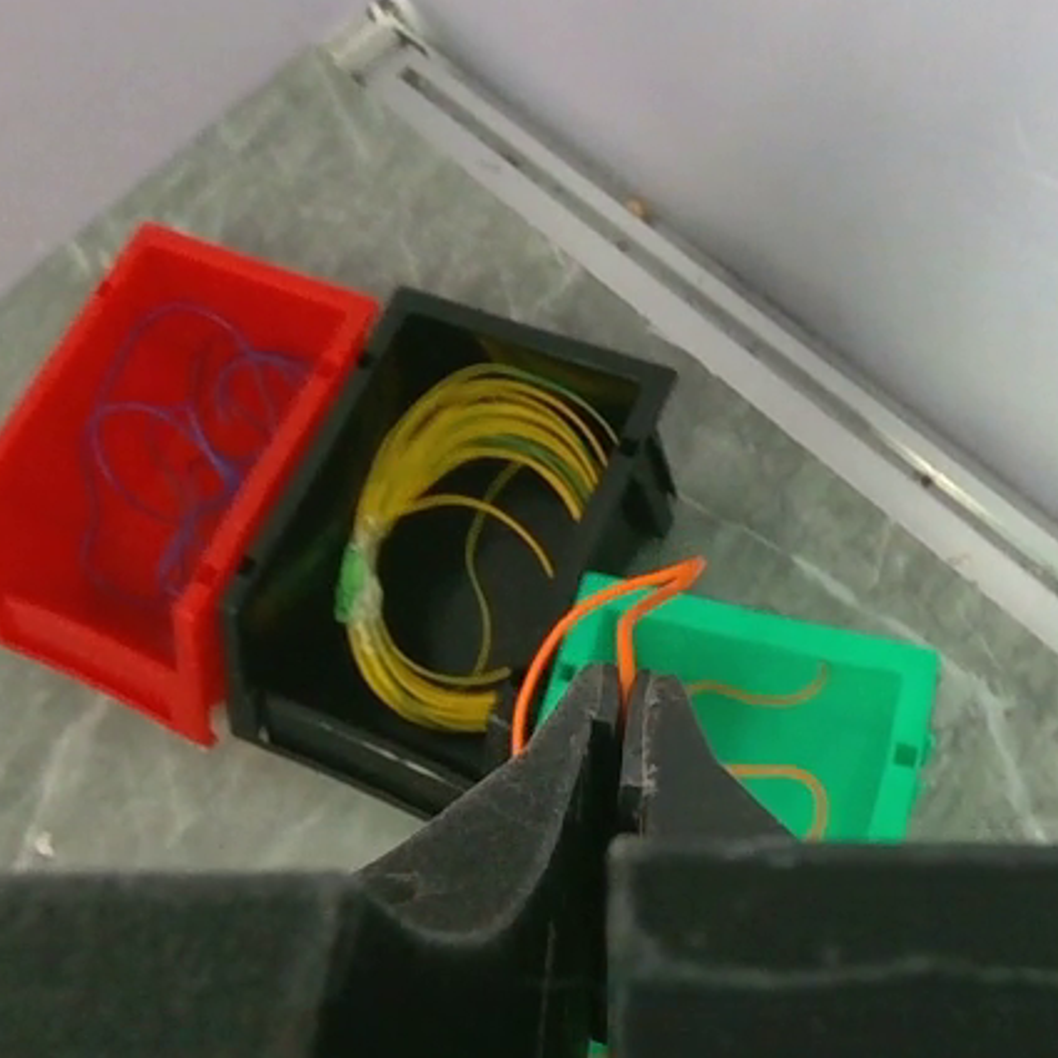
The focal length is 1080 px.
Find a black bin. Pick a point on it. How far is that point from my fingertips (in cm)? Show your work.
Where the fingertips would meet: at (634, 701), depth ≈ 14.9 cm
Black bin: at (309, 713), depth ≈ 40.0 cm
Forward = object depth - fingertip depth = 40.0 - 14.9 = 25.1 cm
Right of the fingertips ≈ -13.0 cm
Down from the fingertips ≈ 3.6 cm
Distance = sqrt(forward^2 + right^2 + down^2) = sqrt(25.1^2 + (-13.0)^2 + 3.6^2) = 28.5 cm
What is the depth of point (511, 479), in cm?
46.2
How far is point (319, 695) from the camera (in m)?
0.432
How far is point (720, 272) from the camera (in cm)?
53.4
